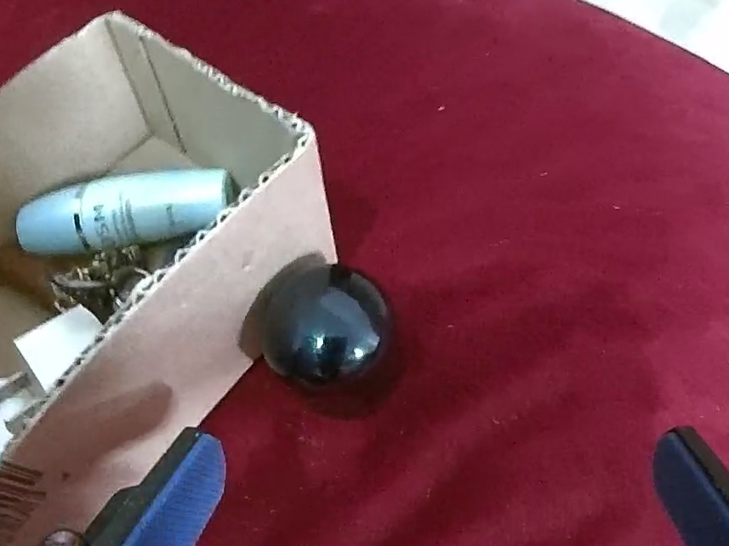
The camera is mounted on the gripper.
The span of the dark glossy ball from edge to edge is 3.4 centimeters.
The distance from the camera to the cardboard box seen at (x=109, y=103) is 17.0 centimeters.
